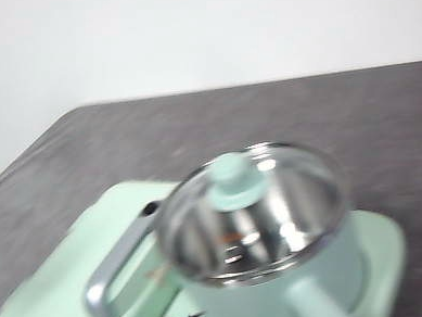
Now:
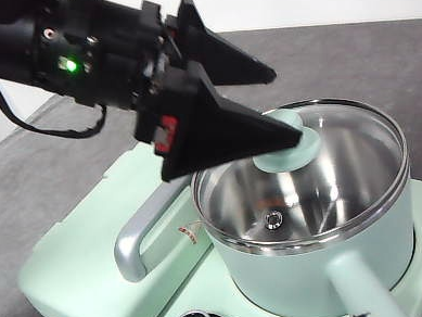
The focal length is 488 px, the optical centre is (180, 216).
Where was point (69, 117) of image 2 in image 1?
[32, 180]
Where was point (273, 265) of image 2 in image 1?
[238, 297]
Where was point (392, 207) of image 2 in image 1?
[340, 235]
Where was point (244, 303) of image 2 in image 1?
out of view
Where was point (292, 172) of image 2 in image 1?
[245, 209]
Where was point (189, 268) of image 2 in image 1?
[159, 312]
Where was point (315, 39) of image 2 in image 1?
[260, 93]
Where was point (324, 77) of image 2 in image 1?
[272, 126]
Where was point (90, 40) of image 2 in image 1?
moved
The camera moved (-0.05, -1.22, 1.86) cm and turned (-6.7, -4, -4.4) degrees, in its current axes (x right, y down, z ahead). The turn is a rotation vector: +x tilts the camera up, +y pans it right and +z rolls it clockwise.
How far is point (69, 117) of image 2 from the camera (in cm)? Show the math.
In image 1: (32, 180)
Lens distortion: small
Corrected for the turn = (32, 180) rotated by (6.7, 4, 4.4) degrees = (72, 113)
Disparity in y = 113 - 117 = -4 px, too small to triangulate
Estimated depth: about 92.1 cm
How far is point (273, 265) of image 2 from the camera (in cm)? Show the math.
In image 1: (238, 297)
Lens distortion: small
Corrected for the turn = (238, 297) rotated by (6.7, 4, 4.4) degrees = (268, 245)
Disparity in y = 245 - 265 = -20 px
Pixels from centre = 245 - 216 = 29 px
Depth = (focal length * move down - pixels from centre * move ahead) / disparity = (488 * (-1.22) - 29 * 1.86) / (-20) = (-595.36 - 53.94) / (-20) = -649.3 / (-20) = 32.5 cm
